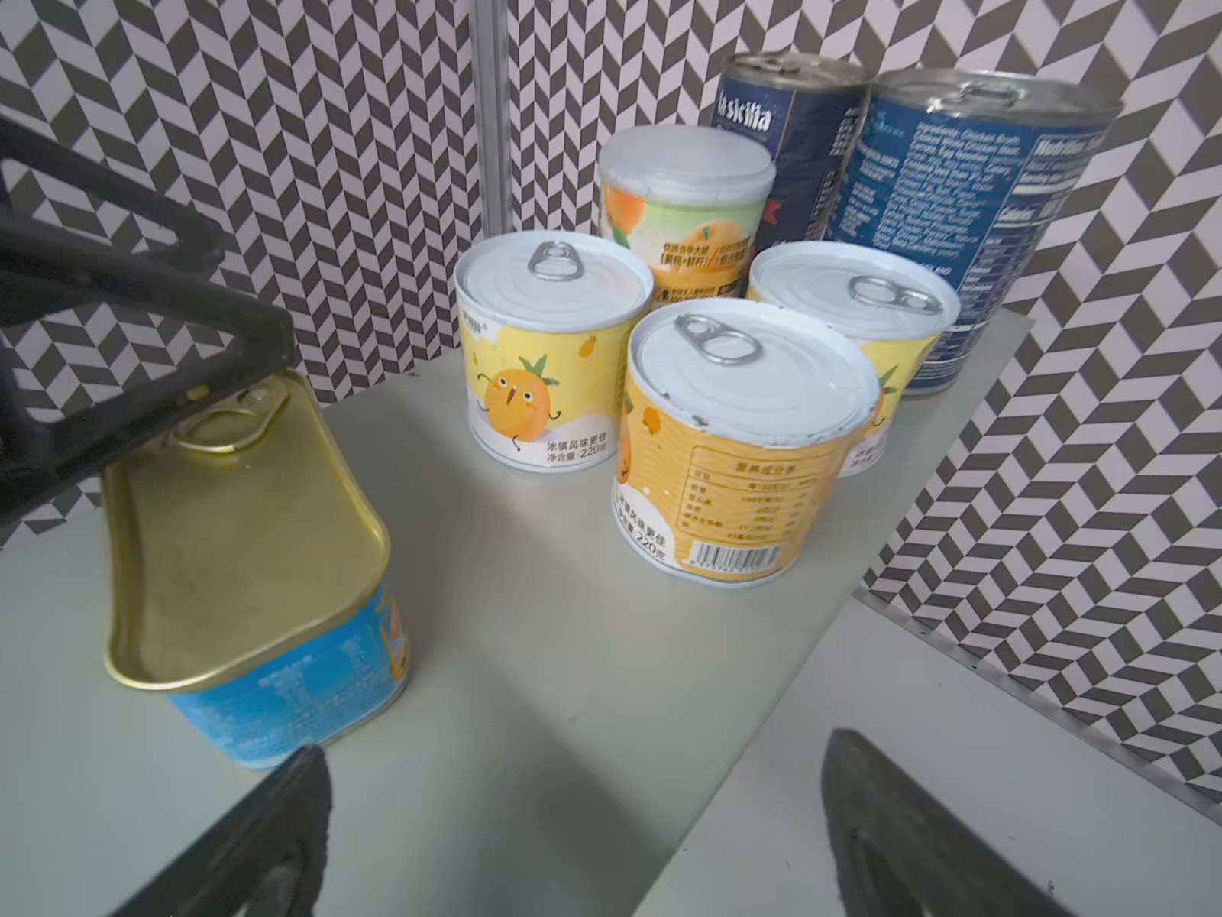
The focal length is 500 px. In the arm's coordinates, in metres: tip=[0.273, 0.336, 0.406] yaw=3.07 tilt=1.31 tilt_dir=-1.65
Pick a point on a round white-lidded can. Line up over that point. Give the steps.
Round white-lidded can: pixel (550, 291)
Spot straight below the gripper: (556, 857)
Gap right in the image ≈ -0.004 m
Gap up in the image ≈ 0.152 m
Image right, in the arm's axes = (cos(yaw), sin(yaw)) = (cos(3.07), sin(3.07)) = (-0.997, 0.072)
Image up, in the arm's axes = (-sin(yaw), cos(yaw)) = (-0.072, -0.997)
Move = gap right × image right + gap up × image up = -0.004 × (-0.997, 0.072) + 0.152 × (-0.072, -0.997) = (-0.007, -0.152) m
New position = tip + move = (0.273, 0.336) + (-0.007, -0.152) = (0.266, 0.184) m
Length of the move = √((-0.007)² + (-0.152)²) = 0.152 m
Already lined up (within 0.02 m)? 0.152 ≥ 0.02, so no
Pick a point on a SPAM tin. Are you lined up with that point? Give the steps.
SPAM tin: pixel (255, 622)
Spot straight below the gripper: (556, 857)
Gap right in the image ≈ -0.066 m
Gap up in the image ≈ 0.026 m
Image right, in the arm's axes = (cos(yaw), sin(yaw)) = (cos(3.07), sin(3.07)) = (-0.997, 0.072)
Image up, in the arm's axes = (-sin(yaw), cos(yaw)) = (-0.072, -0.997)
Move = gap right × image right + gap up × image up = -0.066 × (-0.997, 0.072) + 0.026 × (-0.072, -0.997) = (0.064, -0.031) m
New position = tip + move = (0.273, 0.336) + (0.064, -0.031) = (0.337, 0.305) m
Length of the move = √(0.064² + (-0.031)²) = 0.071 m
Lined up (within 0.02 m)? 0.071 ≥ 0.02, so no
